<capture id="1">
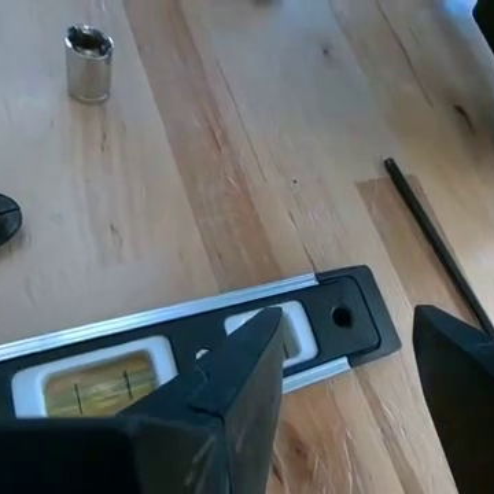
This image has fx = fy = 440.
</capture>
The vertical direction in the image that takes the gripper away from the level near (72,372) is up.
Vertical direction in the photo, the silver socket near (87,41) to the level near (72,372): down.
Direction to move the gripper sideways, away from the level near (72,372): right.
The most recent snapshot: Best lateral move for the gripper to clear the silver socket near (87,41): right.
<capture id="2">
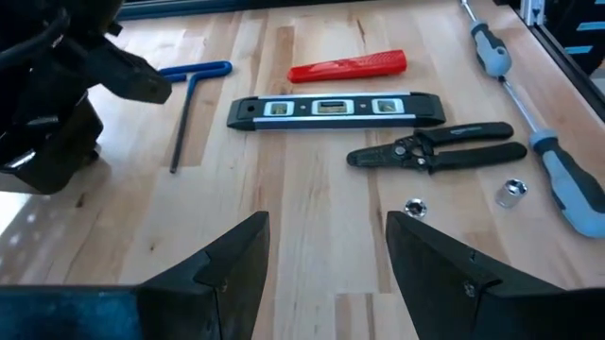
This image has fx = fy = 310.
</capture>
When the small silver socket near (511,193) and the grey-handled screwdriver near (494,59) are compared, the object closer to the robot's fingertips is the small silver socket.
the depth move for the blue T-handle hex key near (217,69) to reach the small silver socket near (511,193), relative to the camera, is closer
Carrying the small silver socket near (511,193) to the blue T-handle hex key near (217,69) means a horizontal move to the left in the frame.
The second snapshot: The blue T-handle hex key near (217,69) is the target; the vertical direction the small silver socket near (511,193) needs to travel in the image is up.
